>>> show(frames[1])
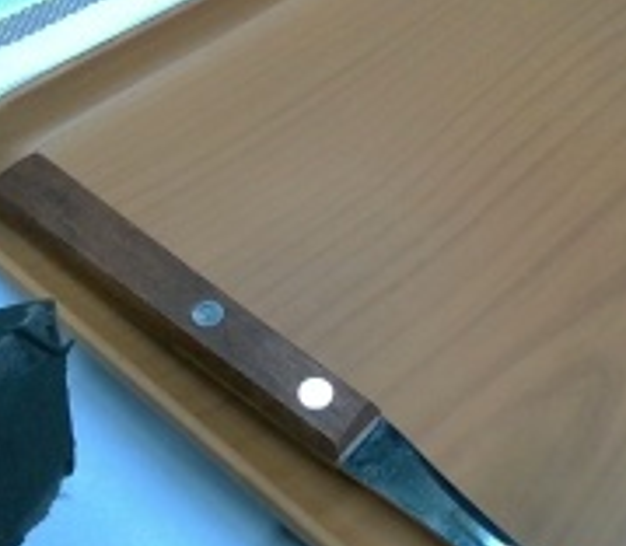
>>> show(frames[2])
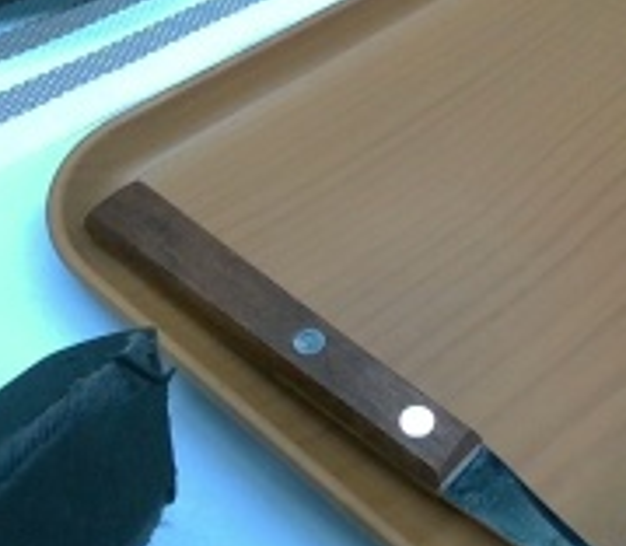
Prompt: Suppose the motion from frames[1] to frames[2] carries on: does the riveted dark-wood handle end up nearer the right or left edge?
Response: right

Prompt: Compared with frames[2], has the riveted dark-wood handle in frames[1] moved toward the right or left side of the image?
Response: left

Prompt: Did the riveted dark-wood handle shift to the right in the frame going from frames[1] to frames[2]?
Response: yes

